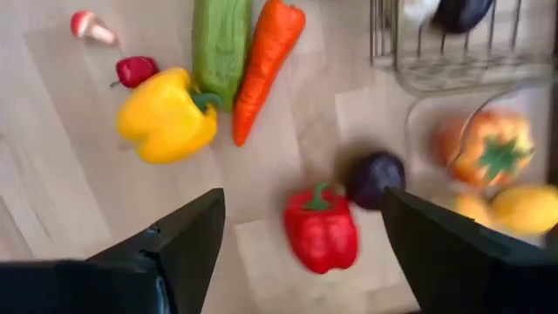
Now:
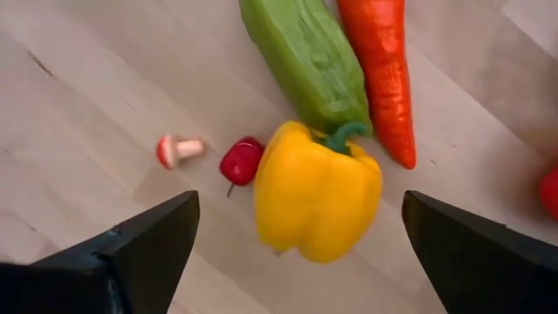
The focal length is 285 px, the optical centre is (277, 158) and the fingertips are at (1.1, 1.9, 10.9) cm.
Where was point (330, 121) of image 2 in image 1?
[205, 85]
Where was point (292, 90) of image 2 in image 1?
[196, 51]
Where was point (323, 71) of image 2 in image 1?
[218, 55]
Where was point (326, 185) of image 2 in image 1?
[174, 117]
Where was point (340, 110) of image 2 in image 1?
[215, 83]
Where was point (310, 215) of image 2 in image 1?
[154, 128]
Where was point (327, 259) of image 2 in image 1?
[148, 161]
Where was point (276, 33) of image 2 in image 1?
[206, 13]
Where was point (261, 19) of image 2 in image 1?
out of view
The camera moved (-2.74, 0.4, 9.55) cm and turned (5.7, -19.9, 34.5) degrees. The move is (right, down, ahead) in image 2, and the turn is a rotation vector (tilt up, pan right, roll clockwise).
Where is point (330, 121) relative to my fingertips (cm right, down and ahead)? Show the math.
In image 1: (205, 85)
Lens distortion: small
Corrected for the turn = (205, 85) rotated by (-5.7, 19.9, -34.5) degrees = (281, 138)
Parallax in x = 281 - 330 = -49 px
Pixels from centre = 281 - 277 = 4 px
Depth = (focal length * move right - pixels from centre * move ahead) / parallax = (285 * (-2.74) - 4 * 9.55) / (-49) = (-780.9 - 38.2) / (-49) = -819.1 / (-49) = 16.7 cm
Right of the camera = (x - centre x) * depth / focal length = (330 - 277) * 16.7 / 285 = 3.1 cm
Down from the camera = (y - centre y) * depth / focal length = (121 - 158) * 16.7 / 285 = -2.2 cm
Offset = (right, down, depth) - fingertips = (3.1, -2.2, 16.7) - (1.1, 1.9, 10.9) = (2.0, -4.1, 5.8) cm
Between the fingers? no
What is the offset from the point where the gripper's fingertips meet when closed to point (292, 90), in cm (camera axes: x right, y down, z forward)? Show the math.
In image 1: (196, 51)
Lens distortion: small
Corrected for the turn = (196, 51) rotated by (-5.7, 19.9, -34.5) degrees = (258, 118)
Parallax in x = 258 - 292 = -34 px
Pixels from centre = 258 - 277 = -19 px
Depth = (focal length * move right - pixels from centre * move ahead) / parallax = (285 * (-2.74) - (-19) * 9.55) / (-34) = (-780.9 - (-181.45)) / (-34) = -599.45 / (-34) = 17.6 cm
Right of the camera = (x - centre x) * depth / focal length = (292 - 277) * 17.6 / 285 = 0.9 cm
Down from the camera = (y - centre y) * depth / focal length = (90 - 158) * 17.6 / 285 = -4.2 cm
Offset = (right, down, depth) - fingertips = (0.9, -4.2, 17.6) - (1.1, 1.9, 10.9) = (-0.2, -6.1, 6.7) cm
Between the fingers? no
